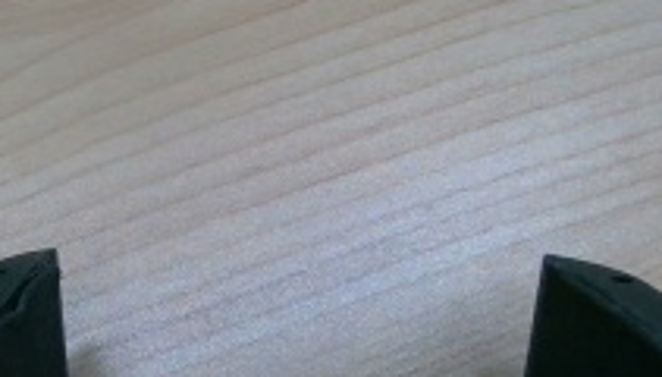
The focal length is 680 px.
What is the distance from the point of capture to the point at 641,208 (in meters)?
0.131

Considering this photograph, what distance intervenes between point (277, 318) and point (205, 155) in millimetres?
35

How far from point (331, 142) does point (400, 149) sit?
13mm

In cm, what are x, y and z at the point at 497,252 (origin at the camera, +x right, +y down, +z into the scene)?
(2.8, 1.1, 12.2)

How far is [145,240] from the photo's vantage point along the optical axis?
11.4cm

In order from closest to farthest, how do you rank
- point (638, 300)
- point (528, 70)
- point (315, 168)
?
point (638, 300) < point (315, 168) < point (528, 70)

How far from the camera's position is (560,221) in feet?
0.417

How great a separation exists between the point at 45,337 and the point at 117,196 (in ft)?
0.144

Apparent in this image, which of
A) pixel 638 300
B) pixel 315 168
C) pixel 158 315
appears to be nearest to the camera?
pixel 638 300

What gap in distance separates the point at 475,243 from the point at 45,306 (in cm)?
7.4

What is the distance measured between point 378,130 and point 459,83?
22 mm

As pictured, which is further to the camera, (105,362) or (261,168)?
(261,168)

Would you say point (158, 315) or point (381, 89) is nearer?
point (158, 315)

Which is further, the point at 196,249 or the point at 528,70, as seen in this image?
the point at 528,70

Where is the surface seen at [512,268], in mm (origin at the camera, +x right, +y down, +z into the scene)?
(30, 14, 120)

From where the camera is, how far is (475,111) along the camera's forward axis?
140mm

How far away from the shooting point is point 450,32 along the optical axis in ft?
0.499

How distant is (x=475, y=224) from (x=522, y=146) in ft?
0.070

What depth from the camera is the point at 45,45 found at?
0.137 meters

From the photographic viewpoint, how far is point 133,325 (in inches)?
4.12

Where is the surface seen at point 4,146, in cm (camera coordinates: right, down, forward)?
(-6.1, -0.8, 12.2)

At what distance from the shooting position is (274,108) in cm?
13.4

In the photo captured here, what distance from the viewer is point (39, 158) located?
12.1 cm
